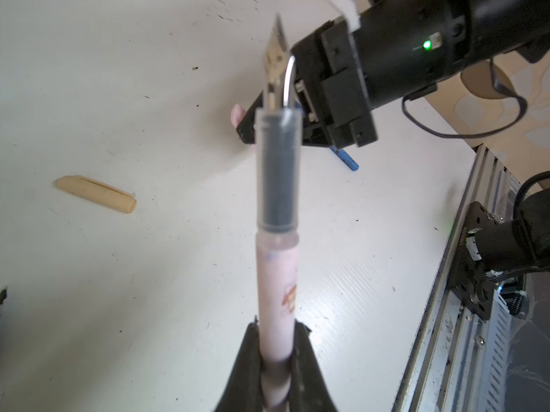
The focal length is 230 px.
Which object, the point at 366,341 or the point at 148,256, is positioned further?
the point at 366,341

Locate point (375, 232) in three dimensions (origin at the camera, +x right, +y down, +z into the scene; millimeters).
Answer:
(137, 34, 311)

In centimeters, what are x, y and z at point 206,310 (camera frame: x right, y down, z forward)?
(-6.0, 8.6, 20.4)

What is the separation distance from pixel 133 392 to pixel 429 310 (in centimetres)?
32.9

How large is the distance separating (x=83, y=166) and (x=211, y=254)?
0.138 m

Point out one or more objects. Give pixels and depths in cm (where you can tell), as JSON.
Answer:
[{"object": "pale pink pen cap", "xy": [238, 114]}, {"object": "tan cap", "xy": [97, 194], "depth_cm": 19.9}]

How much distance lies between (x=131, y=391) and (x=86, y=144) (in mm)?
202

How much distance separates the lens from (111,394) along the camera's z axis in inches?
6.44

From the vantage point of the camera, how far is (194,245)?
0.220 meters

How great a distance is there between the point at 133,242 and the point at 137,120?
4.93 inches

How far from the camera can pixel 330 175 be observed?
0.321m

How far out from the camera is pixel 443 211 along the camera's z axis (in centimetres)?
38.6

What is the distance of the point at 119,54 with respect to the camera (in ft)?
0.882

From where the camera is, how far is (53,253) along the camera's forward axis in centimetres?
18.0

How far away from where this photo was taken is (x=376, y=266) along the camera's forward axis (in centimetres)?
29.0

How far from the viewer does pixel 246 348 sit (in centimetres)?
7.7

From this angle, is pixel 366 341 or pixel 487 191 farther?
pixel 487 191

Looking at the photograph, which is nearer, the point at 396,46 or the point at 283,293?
the point at 283,293
